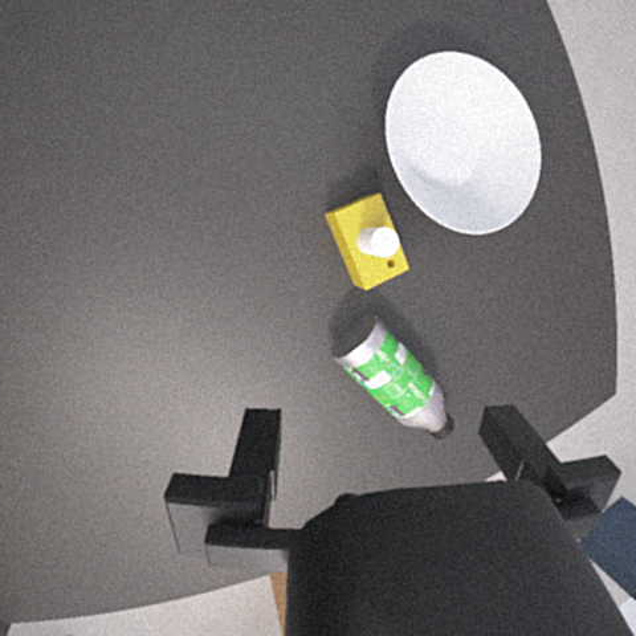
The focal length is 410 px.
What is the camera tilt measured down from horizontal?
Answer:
~72°.
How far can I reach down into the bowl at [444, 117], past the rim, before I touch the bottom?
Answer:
~5.8 cm.
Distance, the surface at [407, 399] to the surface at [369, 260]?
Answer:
~13.8 cm.
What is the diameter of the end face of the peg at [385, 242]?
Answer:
~2.4 cm.
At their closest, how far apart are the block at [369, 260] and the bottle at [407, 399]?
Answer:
~2.7 cm.
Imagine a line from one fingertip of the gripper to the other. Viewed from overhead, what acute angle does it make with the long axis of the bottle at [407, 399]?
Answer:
~45°.
